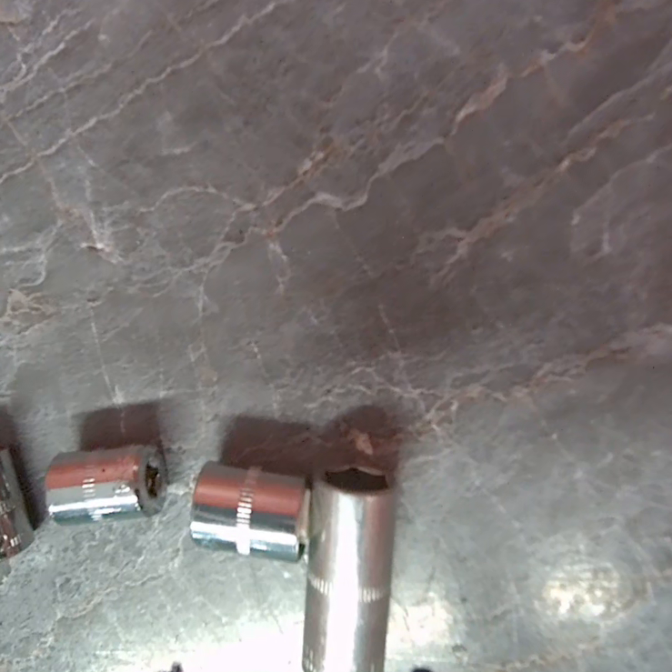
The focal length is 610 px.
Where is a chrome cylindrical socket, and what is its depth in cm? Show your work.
Pixel: (352, 496)
Endpoints: (307, 579), (390, 583)
Size in pixels = √((390 − 307)² + (583 − 579)²) = 83 px
Actual size ≈ 1.9 cm
Distance from the camera = focal length × actual size / size in pixels = 610 × 1.9 / 83 = 14.0 cm
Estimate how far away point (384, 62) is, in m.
0.137
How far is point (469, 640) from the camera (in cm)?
15.3
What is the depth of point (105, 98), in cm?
15.0
